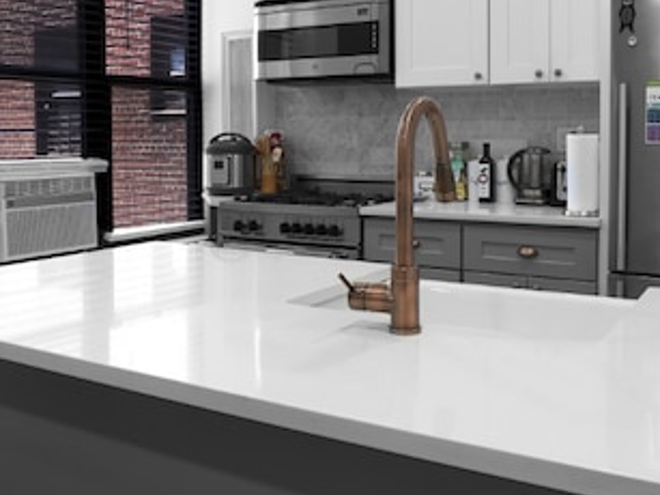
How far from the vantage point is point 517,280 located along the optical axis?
10.4 ft

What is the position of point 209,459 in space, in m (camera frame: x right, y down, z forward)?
(-0.19, 0.34, 1.29)

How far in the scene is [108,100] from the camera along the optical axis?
13.1ft

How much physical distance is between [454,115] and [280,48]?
0.99m

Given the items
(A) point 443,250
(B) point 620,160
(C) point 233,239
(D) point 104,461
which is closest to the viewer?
(D) point 104,461

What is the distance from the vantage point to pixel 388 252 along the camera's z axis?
3.46 meters

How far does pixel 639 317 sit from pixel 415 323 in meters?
0.40

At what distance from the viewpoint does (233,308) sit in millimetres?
1483

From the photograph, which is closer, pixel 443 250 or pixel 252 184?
pixel 443 250

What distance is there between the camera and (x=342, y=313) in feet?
4.73

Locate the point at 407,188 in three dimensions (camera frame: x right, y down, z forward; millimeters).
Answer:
(129, -99, 1240)

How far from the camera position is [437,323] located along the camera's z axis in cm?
138

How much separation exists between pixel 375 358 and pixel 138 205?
3.32 m

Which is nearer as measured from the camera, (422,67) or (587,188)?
(587,188)

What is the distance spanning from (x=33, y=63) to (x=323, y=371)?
306 centimetres

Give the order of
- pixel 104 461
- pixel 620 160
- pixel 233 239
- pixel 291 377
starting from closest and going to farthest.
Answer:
pixel 291 377, pixel 104 461, pixel 620 160, pixel 233 239

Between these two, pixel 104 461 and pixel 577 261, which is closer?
pixel 104 461

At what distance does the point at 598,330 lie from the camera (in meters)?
1.33

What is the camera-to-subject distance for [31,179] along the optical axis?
348cm

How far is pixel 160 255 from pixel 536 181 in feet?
6.59

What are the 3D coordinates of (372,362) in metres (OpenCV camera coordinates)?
(0.07, 0.17, 1.14)

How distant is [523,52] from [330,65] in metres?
1.00

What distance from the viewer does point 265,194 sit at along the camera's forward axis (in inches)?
167
